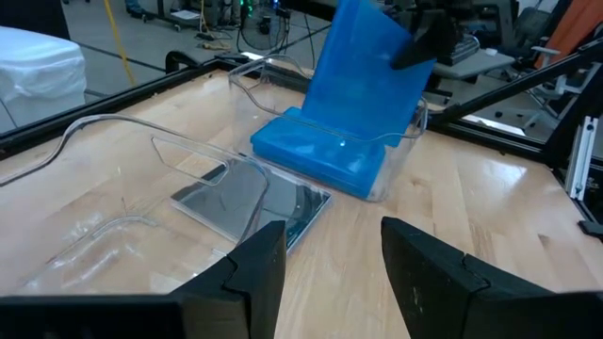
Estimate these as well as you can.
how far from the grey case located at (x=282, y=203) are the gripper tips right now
The grey case located at (x=282, y=203) is 10.4 inches away.

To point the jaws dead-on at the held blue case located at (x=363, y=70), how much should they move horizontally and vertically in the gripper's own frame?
In the tool frame, pointing the fingers straight at the held blue case located at (x=363, y=70) calls for a shift of 2.7 inches right and 1.8 inches up.

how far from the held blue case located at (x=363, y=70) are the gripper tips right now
The held blue case located at (x=363, y=70) is 13.6 inches away.

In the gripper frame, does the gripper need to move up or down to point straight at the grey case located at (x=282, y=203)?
To aim directly at the grey case located at (x=282, y=203), the end effector must shift, in its own frame, down.

